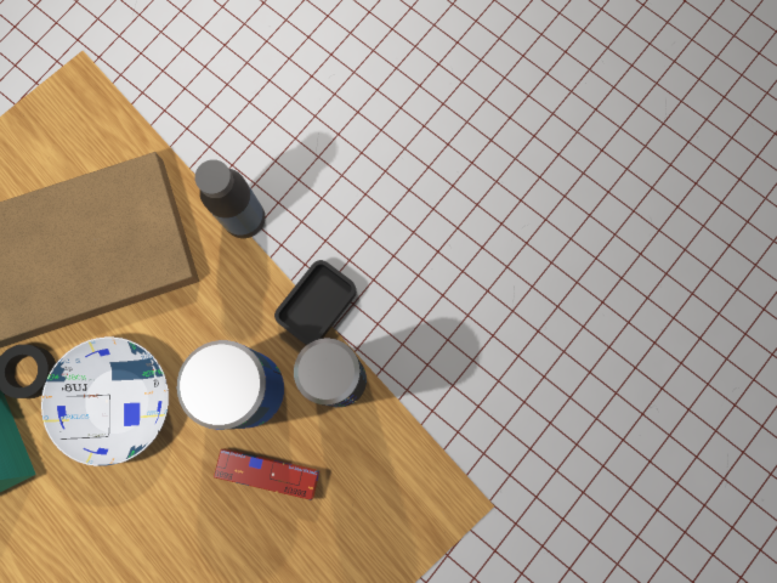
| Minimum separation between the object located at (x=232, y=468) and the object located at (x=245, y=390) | 0.022 meters |
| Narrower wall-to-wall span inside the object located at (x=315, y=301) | 0.043 meters |
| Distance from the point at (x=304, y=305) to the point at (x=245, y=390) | 0.141 meters |
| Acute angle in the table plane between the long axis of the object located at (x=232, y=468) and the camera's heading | 73 deg |
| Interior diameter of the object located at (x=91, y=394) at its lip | 0.116 meters |
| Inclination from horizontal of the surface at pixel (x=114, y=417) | 0 deg |
